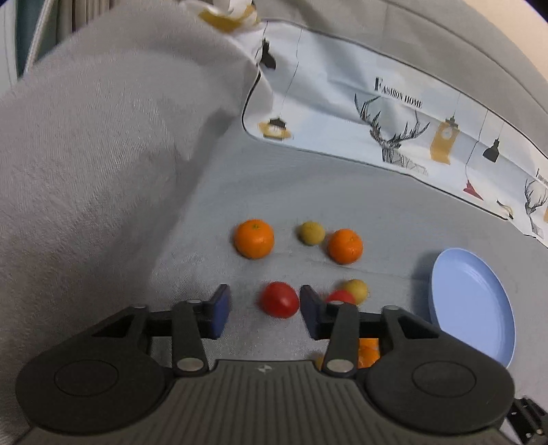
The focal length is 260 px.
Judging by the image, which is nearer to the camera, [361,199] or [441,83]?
[361,199]

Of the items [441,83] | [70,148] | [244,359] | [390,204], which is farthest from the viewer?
[441,83]

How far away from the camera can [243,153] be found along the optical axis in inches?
13.42

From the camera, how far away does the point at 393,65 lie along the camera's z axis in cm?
38.2

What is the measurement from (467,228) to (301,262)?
0.351 metres

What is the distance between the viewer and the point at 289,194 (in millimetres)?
316

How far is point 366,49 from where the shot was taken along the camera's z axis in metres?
0.368

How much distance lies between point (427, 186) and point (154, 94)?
0.456 meters

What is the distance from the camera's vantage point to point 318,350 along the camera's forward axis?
204 millimetres

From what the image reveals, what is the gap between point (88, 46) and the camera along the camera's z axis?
114mm

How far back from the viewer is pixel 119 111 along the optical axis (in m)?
0.123

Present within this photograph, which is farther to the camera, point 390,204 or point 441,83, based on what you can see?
point 441,83

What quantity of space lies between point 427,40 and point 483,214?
388 millimetres

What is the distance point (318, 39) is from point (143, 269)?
1.523 feet

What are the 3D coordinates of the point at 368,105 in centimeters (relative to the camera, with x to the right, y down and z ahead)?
(20.0, -24.6, 43.7)

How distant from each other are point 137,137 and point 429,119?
1.846 ft

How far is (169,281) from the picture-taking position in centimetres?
19.8

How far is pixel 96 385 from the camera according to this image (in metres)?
0.043

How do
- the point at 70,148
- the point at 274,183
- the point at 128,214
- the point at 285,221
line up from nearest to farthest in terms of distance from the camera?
the point at 70,148 < the point at 128,214 < the point at 285,221 < the point at 274,183

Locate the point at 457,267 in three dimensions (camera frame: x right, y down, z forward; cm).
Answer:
(27.8, 5.7, 29.5)

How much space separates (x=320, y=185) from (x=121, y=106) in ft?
0.887

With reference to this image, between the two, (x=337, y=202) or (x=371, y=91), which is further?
(x=371, y=91)

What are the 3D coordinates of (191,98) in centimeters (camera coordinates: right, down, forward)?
(-6.5, -11.2, 19.1)
